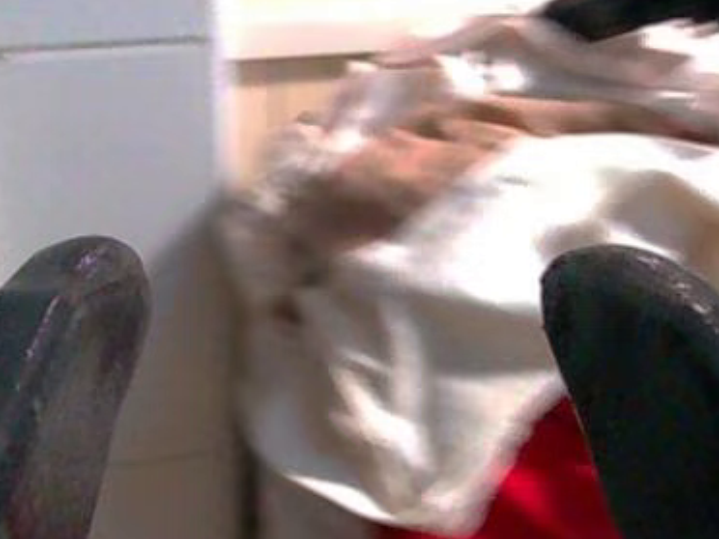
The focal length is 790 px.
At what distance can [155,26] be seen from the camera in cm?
35.7

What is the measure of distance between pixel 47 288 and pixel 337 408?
23.8 cm

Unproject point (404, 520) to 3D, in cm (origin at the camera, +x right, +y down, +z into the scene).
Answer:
(1.6, 9.4, 30.4)

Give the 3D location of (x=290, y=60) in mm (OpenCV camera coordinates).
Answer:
(-58, -175, 643)

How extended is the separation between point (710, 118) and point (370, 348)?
172mm

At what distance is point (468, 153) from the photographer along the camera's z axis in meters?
0.316

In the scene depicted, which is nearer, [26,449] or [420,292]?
[26,449]

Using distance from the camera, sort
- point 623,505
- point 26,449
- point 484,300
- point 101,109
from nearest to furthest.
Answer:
point 26,449
point 623,505
point 484,300
point 101,109

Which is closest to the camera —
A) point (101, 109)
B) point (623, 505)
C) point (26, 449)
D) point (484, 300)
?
point (26, 449)

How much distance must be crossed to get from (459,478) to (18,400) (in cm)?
26.3

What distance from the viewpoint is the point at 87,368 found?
7.7 cm

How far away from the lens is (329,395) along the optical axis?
12.22 inches

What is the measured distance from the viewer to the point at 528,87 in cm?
38.9

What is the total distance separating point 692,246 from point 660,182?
0.025 m

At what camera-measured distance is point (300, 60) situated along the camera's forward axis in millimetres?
646

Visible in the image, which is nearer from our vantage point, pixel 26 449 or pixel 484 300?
pixel 26 449

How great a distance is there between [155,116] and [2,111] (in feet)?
0.242

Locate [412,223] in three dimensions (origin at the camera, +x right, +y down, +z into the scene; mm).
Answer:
(20, -18, 305)

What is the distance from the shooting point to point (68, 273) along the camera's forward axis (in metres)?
0.081

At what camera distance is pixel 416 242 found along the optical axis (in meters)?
0.300

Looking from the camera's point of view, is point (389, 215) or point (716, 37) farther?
point (716, 37)

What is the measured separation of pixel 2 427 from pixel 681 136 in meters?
0.333

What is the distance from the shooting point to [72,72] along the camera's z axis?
0.355 m
